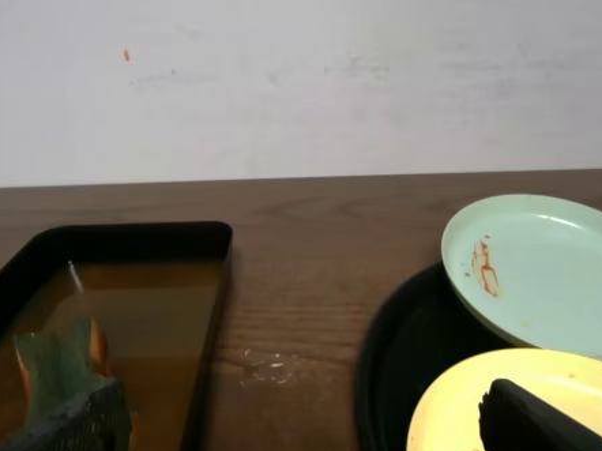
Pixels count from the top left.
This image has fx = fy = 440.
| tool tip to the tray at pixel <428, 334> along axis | 20.2 centimeters. |
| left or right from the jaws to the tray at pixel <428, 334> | Right. |
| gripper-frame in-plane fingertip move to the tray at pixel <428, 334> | 9.3 centimeters to the right, then 13.6 centimeters down. |
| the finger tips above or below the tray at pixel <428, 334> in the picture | Below. |
